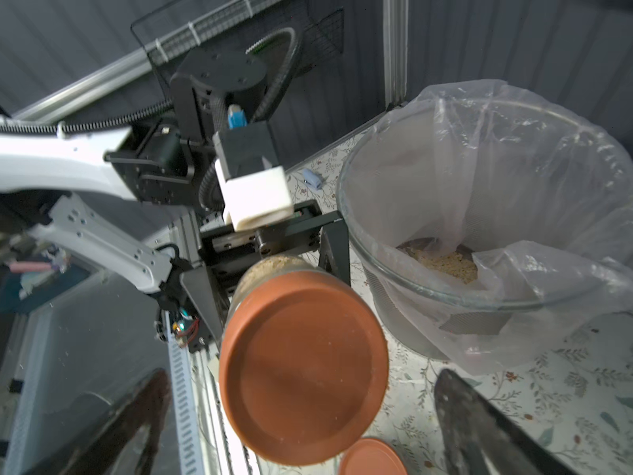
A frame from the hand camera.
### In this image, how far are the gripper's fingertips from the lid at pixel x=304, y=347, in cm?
2.5 centimetres.

